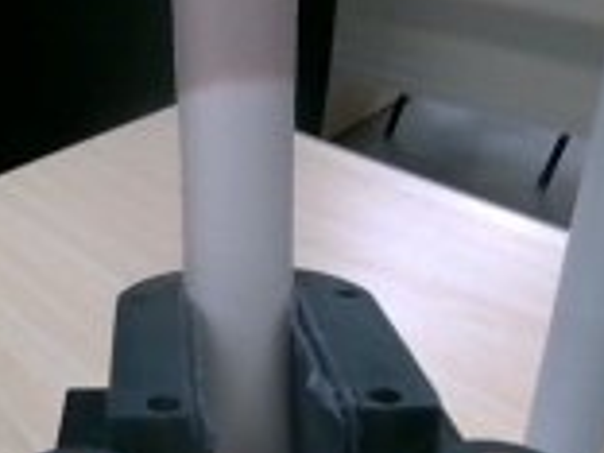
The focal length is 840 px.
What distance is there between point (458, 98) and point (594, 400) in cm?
165.3

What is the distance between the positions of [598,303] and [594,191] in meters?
0.03

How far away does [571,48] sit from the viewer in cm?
162.8

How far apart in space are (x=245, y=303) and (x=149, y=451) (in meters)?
0.02

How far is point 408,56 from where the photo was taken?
6.019 ft

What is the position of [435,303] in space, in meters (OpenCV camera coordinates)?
(0.070, 0.043, 0.476)

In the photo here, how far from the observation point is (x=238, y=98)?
9.1 cm

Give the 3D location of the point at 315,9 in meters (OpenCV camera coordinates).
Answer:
(0.015, -0.348, 1.413)

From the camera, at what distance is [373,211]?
0.56 metres

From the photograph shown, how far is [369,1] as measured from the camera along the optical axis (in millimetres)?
1837

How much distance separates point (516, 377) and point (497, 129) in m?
1.99

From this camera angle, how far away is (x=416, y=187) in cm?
59.3

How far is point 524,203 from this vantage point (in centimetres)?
201.6

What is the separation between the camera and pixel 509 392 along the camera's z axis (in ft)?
1.36

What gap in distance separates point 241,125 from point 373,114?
7.716 ft

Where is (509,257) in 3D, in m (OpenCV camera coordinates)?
(0.118, 0.019, 0.519)

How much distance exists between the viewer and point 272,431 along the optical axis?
0.09 m
